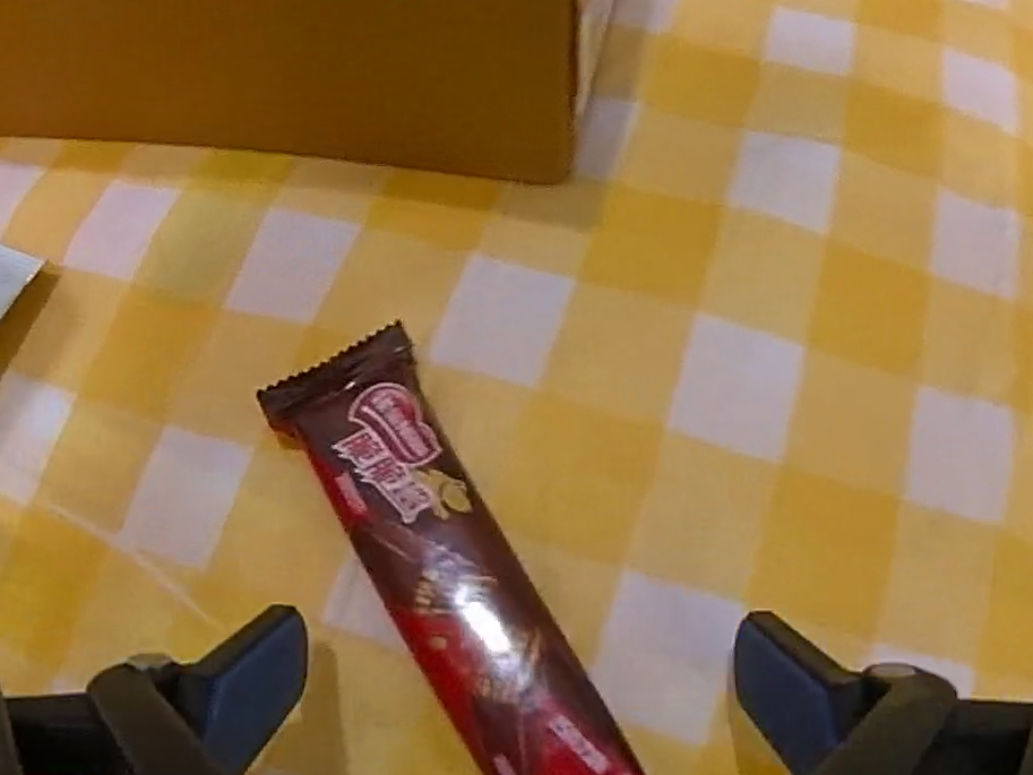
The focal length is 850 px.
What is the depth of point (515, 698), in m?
0.148
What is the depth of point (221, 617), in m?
0.172
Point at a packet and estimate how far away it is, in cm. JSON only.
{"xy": [521, 699], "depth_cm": 14.8}
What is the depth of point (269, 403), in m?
0.174
